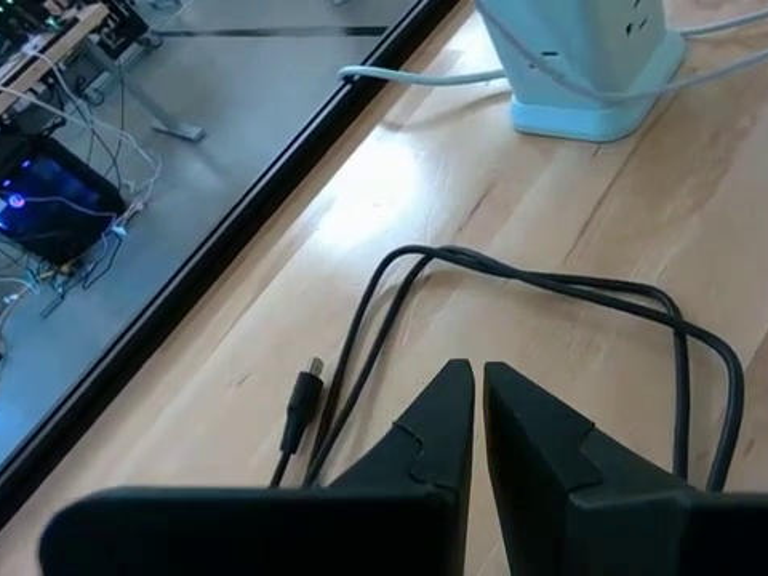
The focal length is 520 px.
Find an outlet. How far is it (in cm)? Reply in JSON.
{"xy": [604, 40], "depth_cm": 23.1}
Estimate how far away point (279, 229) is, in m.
0.371
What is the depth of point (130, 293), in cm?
230.2
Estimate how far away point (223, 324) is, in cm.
34.0
